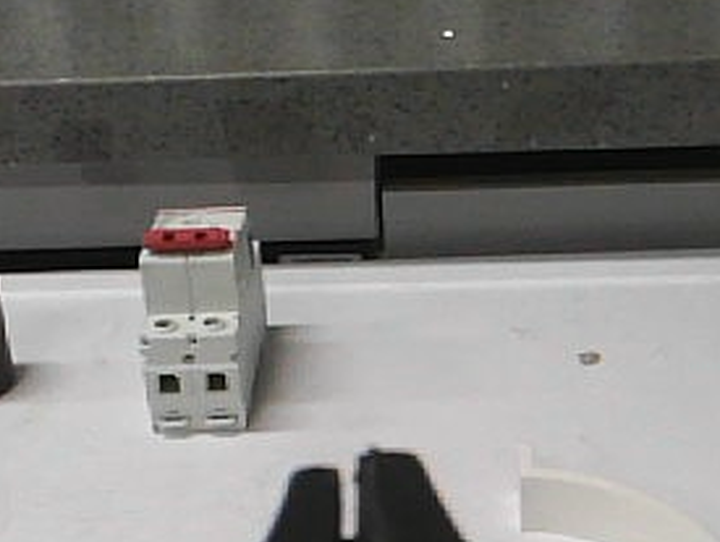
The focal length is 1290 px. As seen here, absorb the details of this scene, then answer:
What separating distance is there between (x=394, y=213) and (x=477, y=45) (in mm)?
85

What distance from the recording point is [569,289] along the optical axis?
56.4 cm

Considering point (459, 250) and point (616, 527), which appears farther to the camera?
point (459, 250)

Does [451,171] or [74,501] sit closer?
[74,501]

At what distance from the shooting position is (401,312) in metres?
0.554

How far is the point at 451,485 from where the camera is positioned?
44.7cm

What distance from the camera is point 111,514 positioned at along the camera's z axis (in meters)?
0.442

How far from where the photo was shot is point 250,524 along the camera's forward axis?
1.423ft

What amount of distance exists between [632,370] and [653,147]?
0.104m

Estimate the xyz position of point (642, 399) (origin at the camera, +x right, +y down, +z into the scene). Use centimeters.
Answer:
(10.6, 4.8, 48.7)

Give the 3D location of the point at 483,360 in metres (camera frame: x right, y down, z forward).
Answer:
(0.049, 0.035, 0.518)

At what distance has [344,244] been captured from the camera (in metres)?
0.607

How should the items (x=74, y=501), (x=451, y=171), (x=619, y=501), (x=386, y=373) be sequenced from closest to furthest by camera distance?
(x=619, y=501) → (x=74, y=501) → (x=386, y=373) → (x=451, y=171)

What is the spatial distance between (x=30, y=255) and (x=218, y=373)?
7.05 inches

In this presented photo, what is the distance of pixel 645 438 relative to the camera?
0.465m

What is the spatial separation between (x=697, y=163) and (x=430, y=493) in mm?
503

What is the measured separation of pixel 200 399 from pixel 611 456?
148mm

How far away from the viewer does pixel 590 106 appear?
0.542 meters

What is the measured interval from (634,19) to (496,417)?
0.212 meters

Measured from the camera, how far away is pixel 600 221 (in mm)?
587

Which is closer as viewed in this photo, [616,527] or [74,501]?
[616,527]

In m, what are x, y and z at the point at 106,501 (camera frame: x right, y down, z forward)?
(-0.088, 0.079, 0.450)

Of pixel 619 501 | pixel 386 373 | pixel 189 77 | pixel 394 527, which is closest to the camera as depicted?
pixel 394 527
